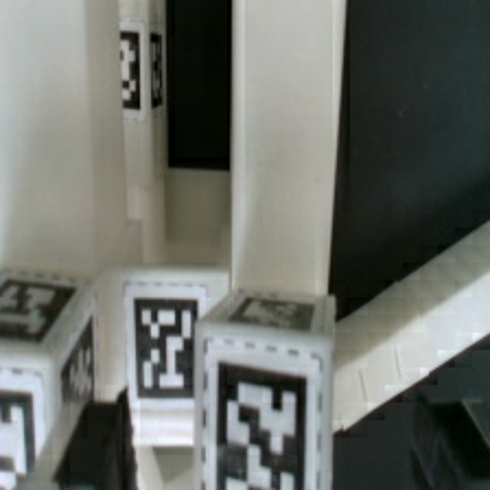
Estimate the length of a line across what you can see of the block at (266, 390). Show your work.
Real span ≈ 3.1 cm
Edge pixels: (197, 390), (330, 391)
Apparent span = √((330 - 197)² + (391 - 390)²) = 133 px
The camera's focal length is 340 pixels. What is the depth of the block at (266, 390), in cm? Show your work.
Distance from the camera = focal length × real span / apparent span = 340 × 3.1 / 133 = 7.9 cm
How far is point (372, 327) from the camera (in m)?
0.203
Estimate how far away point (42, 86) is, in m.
0.100
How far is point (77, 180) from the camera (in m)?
0.105
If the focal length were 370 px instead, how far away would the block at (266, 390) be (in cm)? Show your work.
Distance from the camera = focal length × real span / apparent span = 370 × 3.1 / 133 = 8.6 cm
